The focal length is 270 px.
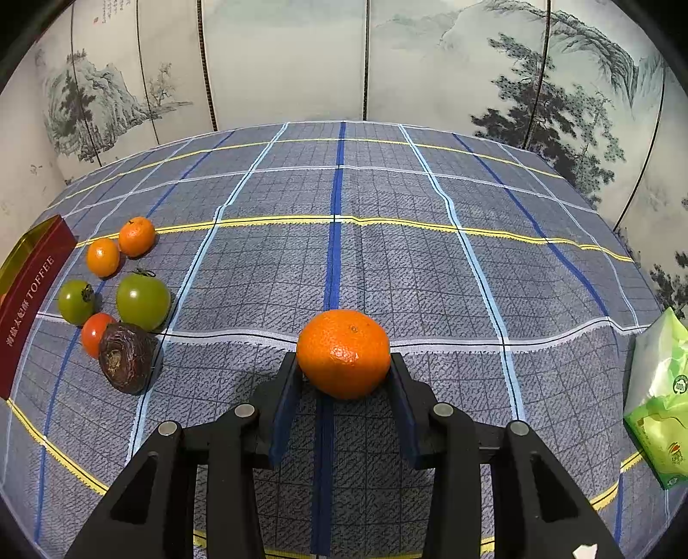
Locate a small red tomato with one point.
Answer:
(95,333)

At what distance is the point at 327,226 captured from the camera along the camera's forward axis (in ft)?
0.65

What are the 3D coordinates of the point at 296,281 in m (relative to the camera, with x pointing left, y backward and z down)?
(0.029, -0.163, -0.007)

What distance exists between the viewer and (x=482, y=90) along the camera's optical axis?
0.49m

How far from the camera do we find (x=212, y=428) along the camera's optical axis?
0.07m

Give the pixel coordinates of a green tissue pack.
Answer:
(658, 400)

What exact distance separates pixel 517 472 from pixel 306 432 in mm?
88

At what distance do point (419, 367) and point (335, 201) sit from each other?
159mm

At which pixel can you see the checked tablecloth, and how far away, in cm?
[430,267], 17.1 cm

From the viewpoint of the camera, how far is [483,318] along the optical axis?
0.14 m

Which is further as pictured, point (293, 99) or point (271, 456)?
point (293, 99)

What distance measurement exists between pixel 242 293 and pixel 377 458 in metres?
0.12

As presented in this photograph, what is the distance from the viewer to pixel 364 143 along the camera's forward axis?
329 mm

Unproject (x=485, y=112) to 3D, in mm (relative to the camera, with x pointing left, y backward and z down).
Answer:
(-401, -534, -503)

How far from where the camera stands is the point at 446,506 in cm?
4.0

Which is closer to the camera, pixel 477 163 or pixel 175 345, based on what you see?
pixel 175 345

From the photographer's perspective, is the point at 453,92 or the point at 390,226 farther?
the point at 453,92

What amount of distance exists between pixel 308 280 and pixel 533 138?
807 mm

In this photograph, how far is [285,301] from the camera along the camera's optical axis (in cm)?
15.3

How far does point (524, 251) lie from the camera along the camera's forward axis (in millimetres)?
187

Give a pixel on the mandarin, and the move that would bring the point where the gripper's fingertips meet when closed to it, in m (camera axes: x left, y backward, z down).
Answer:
(344, 354), offset (0.000, 0.031, -0.013)
